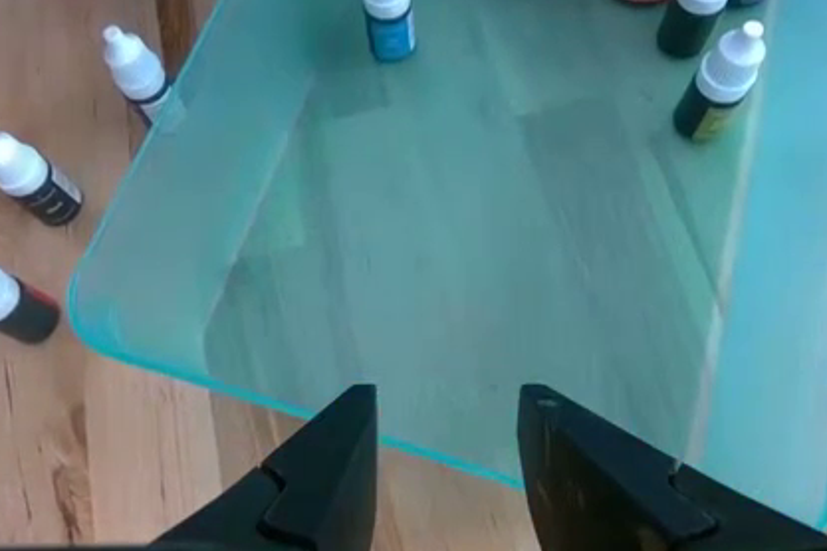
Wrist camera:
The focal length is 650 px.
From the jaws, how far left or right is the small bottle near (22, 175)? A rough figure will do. Left: 14 cm
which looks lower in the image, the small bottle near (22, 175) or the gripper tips The gripper tips
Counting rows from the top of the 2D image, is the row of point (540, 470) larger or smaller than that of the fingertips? Larger
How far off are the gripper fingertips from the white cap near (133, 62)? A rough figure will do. 19 cm
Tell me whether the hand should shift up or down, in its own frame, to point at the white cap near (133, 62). Up
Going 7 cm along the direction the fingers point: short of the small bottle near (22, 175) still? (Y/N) Y
